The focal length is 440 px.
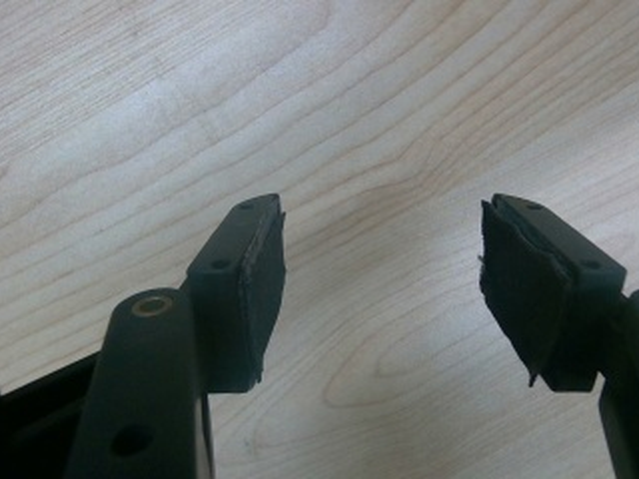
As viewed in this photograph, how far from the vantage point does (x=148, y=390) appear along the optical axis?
60mm

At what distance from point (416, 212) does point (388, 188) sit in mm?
13

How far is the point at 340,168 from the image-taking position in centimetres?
15.5

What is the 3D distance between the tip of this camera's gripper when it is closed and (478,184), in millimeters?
64

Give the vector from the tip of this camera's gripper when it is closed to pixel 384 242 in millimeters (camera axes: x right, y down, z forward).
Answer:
(10, 6, 48)

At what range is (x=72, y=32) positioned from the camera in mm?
162

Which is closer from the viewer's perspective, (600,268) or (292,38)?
(600,268)

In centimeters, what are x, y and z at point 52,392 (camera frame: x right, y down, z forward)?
(-4.2, 2.4, 7.2)

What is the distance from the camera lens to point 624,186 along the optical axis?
146mm

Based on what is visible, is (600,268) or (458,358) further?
(458,358)

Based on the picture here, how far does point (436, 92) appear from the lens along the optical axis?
0.497 feet

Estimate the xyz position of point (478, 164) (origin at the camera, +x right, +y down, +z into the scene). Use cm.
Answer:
(5.7, -2.7, 15.1)

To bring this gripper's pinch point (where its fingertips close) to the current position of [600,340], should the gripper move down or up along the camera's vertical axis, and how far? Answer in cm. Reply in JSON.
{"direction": "down", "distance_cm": 2.3}

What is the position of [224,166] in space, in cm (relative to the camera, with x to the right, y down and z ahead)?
(-3.3, -2.6, 15.9)

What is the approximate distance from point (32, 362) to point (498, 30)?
20.7 centimetres

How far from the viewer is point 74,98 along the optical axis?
16.3cm

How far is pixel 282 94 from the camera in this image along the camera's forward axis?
0.156m

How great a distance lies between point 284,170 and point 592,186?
11.1 centimetres

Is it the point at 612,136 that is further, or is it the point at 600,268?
the point at 612,136

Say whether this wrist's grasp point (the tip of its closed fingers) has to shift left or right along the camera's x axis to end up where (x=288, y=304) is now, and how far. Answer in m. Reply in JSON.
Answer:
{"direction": "left", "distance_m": 0.025}

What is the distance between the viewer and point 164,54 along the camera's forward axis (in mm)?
159

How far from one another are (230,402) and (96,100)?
119 millimetres

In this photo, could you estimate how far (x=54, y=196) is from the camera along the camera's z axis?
0.540 feet

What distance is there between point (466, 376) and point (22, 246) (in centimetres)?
16.8

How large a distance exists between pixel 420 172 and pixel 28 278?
147 millimetres
